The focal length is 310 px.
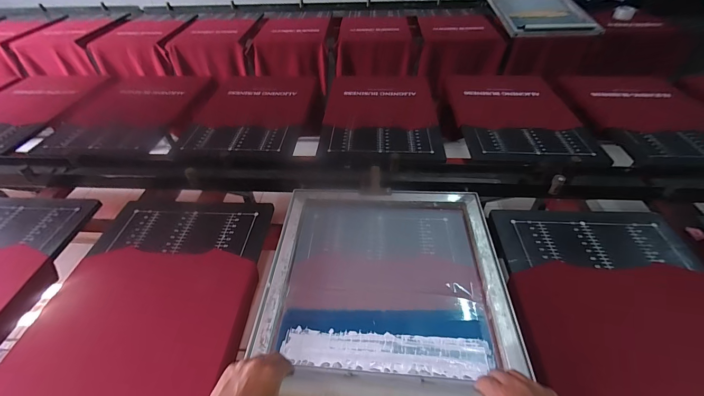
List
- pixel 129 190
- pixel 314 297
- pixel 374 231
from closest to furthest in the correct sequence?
pixel 314 297
pixel 374 231
pixel 129 190

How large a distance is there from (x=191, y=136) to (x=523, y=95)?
46.92 inches

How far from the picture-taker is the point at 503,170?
0.86 metres

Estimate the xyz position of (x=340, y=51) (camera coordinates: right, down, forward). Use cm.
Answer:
(-6.1, -78.3, 166.0)

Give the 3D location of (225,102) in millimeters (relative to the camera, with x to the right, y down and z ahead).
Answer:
(-496, -375, 1223)

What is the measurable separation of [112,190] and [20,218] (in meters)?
0.20

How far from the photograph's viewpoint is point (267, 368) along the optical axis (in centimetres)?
37.7

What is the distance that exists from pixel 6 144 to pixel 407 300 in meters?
1.36

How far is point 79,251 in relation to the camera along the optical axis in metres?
0.75

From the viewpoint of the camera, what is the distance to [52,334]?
1.940ft

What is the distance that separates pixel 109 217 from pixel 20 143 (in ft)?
1.92

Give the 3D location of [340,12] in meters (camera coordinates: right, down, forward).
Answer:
(-0.075, -1.179, 1.974)

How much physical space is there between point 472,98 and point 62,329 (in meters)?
1.32

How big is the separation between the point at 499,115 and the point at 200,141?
101.1 cm

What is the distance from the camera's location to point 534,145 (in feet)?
3.10

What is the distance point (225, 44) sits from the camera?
162.3cm

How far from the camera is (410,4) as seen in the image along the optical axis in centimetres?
202.6

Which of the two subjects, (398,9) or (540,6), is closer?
(540,6)

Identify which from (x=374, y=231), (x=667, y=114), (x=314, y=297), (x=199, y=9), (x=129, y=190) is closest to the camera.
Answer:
(x=314, y=297)

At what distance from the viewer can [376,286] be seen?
0.66 meters

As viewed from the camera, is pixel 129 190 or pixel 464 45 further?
pixel 464 45

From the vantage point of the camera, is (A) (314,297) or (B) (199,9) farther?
(B) (199,9)

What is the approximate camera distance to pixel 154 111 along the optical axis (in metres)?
1.26
